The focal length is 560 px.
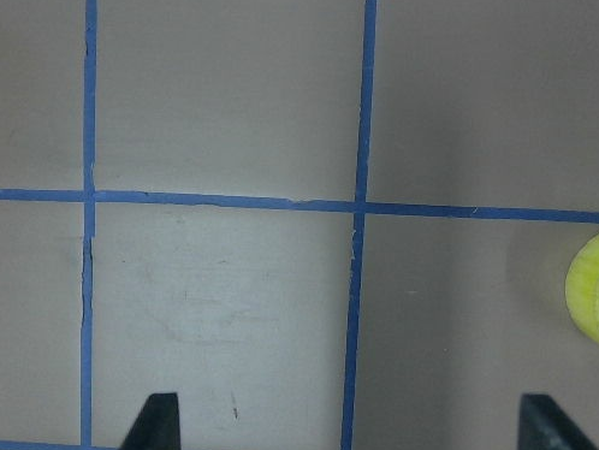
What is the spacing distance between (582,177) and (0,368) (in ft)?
1.800

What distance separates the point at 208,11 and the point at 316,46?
9.5 cm

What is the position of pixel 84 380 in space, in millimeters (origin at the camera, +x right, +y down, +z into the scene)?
(-197, 143, 525)

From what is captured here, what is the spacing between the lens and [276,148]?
1.589 feet

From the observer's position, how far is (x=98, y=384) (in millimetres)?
525

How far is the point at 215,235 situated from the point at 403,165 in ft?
0.574

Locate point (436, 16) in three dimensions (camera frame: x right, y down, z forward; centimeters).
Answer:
(11.4, -17.4, 46.0)

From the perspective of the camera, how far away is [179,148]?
1.598ft

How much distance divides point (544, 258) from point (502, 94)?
0.149m

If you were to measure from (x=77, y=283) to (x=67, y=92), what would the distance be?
16.9cm

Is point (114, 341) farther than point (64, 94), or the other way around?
point (114, 341)

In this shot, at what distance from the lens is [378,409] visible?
20.46 inches

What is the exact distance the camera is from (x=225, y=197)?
494mm

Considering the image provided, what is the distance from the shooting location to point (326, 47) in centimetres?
46.8

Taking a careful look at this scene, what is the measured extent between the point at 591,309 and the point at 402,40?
0.890ft

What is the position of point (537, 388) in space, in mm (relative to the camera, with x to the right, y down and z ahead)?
(216, 148, 514)

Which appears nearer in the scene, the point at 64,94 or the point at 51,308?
the point at 64,94

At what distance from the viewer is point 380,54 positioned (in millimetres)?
467

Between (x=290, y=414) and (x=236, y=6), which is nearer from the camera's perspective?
(x=236, y=6)

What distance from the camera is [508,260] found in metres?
0.495

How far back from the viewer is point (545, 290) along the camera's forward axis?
0.499m
